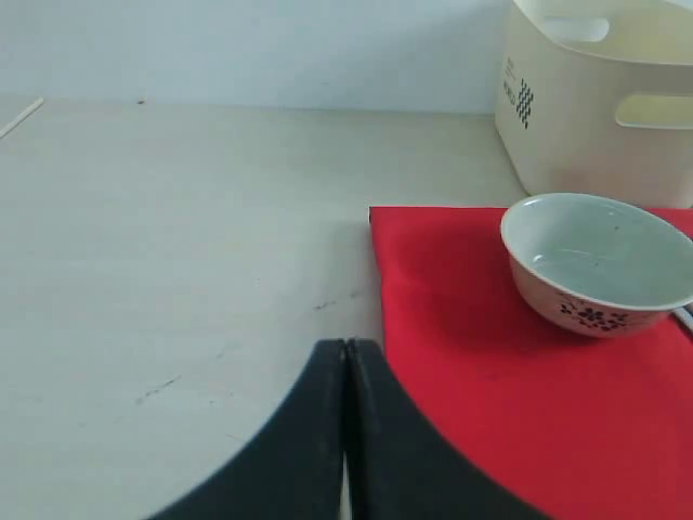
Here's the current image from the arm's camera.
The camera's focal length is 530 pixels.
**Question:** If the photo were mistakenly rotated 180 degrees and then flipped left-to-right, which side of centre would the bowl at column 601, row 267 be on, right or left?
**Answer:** right

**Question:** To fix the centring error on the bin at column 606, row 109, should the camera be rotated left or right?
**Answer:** right

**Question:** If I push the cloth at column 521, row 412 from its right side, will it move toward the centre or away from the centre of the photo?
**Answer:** toward the centre

